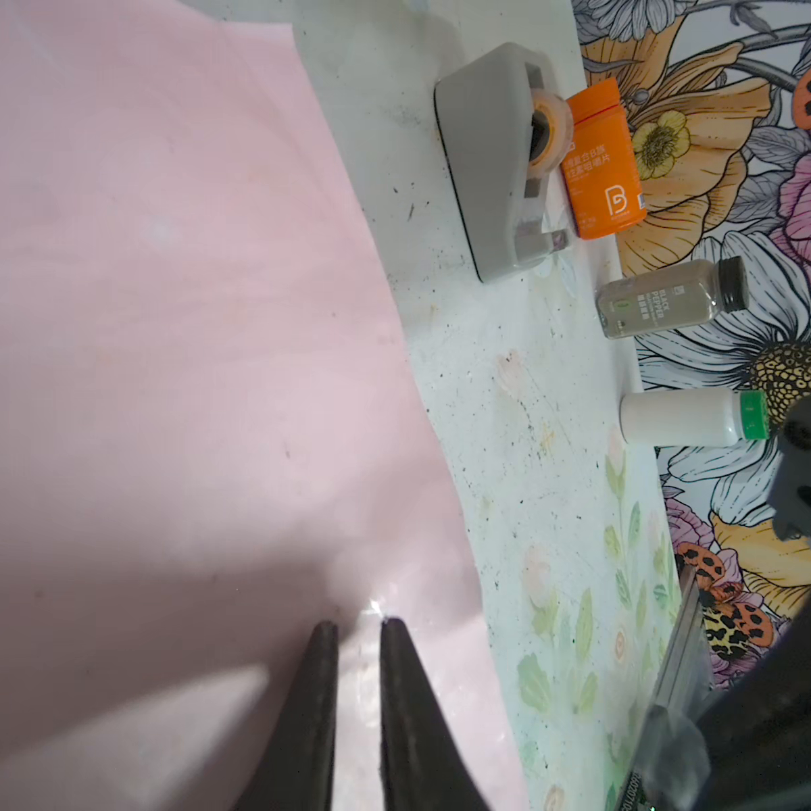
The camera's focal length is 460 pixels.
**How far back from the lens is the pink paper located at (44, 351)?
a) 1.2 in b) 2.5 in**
b) 2.5 in

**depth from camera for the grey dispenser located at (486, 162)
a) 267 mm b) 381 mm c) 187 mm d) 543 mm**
a) 267 mm

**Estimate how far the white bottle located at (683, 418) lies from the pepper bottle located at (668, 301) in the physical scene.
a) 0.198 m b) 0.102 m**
b) 0.102 m

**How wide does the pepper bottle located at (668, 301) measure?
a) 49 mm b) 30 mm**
a) 49 mm

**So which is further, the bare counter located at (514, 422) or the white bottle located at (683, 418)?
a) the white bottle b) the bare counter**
a) the white bottle

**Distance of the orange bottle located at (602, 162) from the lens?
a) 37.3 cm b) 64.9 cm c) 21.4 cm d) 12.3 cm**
a) 37.3 cm

